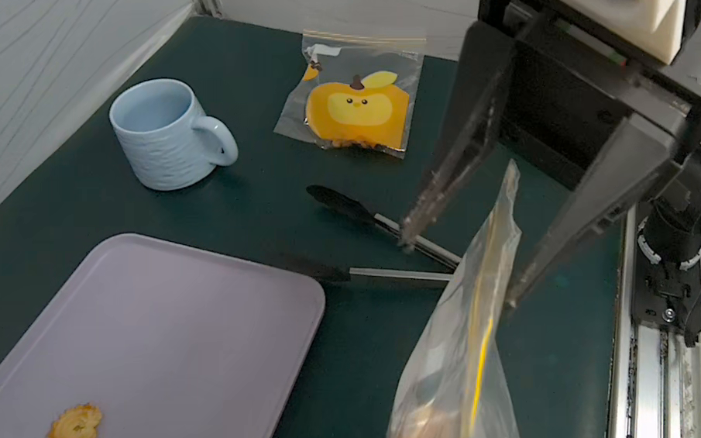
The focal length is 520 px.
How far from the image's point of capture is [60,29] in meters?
0.758

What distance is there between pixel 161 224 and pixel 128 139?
9.4cm

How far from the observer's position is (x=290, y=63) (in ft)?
2.672

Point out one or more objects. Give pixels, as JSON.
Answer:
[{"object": "bag", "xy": [457, 399]}]

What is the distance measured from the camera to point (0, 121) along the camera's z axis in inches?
28.22

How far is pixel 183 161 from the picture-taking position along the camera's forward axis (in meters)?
0.665

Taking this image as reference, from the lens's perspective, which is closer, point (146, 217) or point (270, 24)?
point (146, 217)

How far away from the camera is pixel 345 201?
610mm

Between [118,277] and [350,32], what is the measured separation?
50.0cm

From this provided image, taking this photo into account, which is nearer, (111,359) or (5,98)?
(111,359)

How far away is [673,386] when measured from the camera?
446 millimetres

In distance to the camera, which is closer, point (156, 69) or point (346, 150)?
point (346, 150)

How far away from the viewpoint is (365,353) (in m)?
0.519

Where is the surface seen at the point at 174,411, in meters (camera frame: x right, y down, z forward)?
(-0.149, 0.161, 0.520)

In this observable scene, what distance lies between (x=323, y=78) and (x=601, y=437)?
20.23 inches

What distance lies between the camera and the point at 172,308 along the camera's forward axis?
58.6 cm

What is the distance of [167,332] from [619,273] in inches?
18.44

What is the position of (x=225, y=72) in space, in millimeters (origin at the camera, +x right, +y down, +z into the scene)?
(-171, -202, 820)
